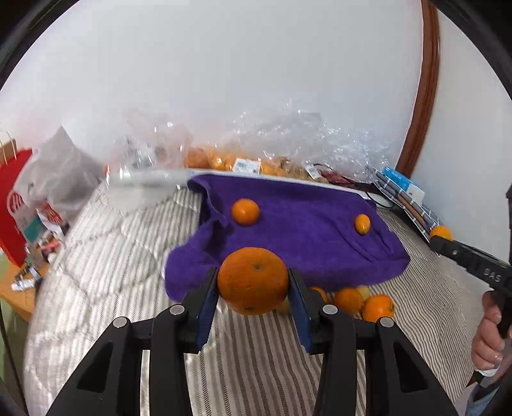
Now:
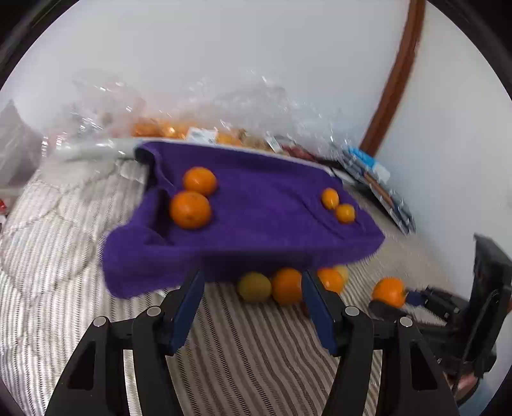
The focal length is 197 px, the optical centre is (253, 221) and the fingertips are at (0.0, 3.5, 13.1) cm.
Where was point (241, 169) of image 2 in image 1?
[282, 198]
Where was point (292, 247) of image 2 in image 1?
[323, 267]
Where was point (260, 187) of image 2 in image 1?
[298, 214]
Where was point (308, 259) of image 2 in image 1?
[336, 278]
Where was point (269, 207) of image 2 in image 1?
[306, 232]
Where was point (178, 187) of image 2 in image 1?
[227, 216]
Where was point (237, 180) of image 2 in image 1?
[278, 207]
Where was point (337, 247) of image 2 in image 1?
[364, 269]
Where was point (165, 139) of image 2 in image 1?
[214, 171]
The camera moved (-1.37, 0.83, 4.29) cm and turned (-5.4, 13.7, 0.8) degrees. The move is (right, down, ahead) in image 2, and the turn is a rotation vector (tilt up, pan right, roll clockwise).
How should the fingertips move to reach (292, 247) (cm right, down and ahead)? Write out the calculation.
In image 1: (323, 267)
Lens distortion: too large to triangulate
Estimated depth ≈ 17.7 cm
Right of the camera = (x − centre x) × depth ÷ focal length = (292 − 253) × 17.7 ÷ 197 = 3.5 cm
Down from the camera = (y − centre y) × depth ÷ focal length = (247 − 221) × 17.7 ÷ 197 = 2.3 cm
Offset = (right, down, depth) − fingertips = (3.5, 2.3, 17.7) − (0.0, 3.5, 13.1) = (3.5, -1.2, 4.6) cm
Is that point where the fingertips would close? no
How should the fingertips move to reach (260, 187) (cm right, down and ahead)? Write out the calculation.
In image 1: (298, 214)
Lens distortion: too large to triangulate
Estimated depth ≈ 30.5 cm
Right of the camera = (x − centre x) × depth ÷ focal length = (260 − 253) × 30.5 ÷ 197 = 1.1 cm
Down from the camera = (y − centre y) × depth ÷ focal length = (187 − 221) × 30.5 ÷ 197 = -5.3 cm
Offset = (right, down, depth) − fingertips = (1.1, -5.3, 30.5) − (0.0, 3.5, 13.1) = (1.1, -8.8, 17.4) cm
Is that point where the fingertips would close? no
